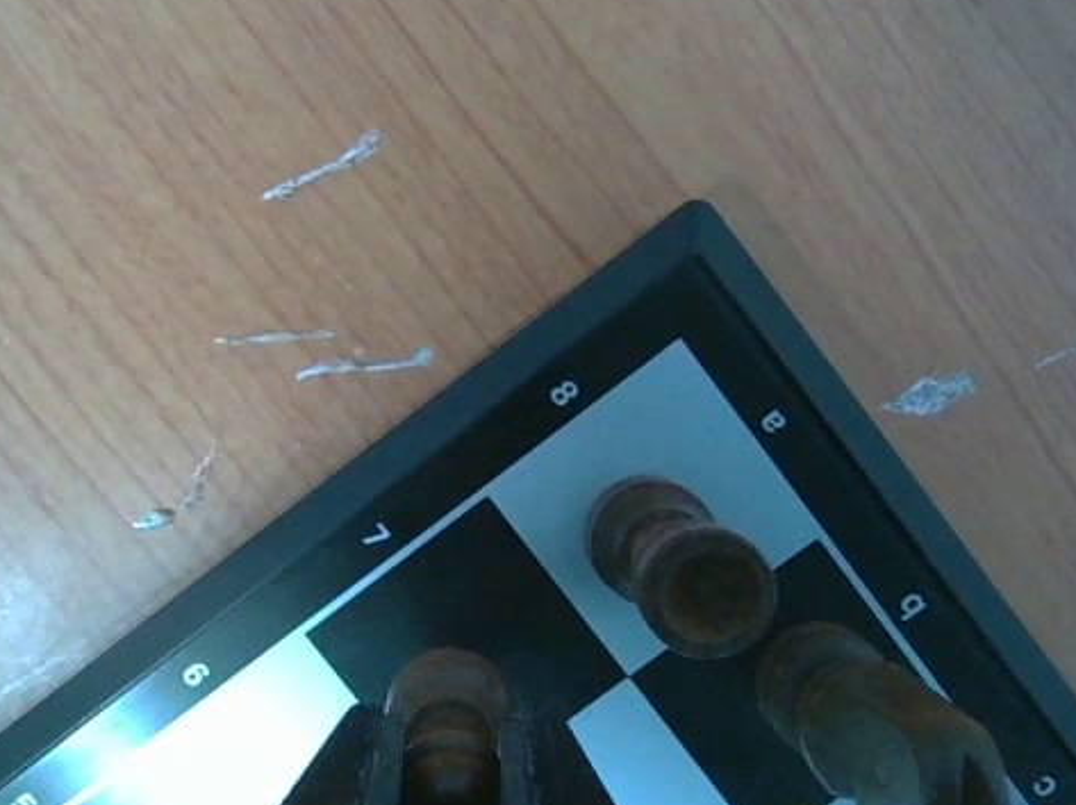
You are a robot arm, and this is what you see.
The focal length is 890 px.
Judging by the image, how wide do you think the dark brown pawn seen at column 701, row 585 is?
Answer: My estimate is 1.2 centimeters.
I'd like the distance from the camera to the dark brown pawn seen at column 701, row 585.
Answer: Roughly 8.9 centimeters.
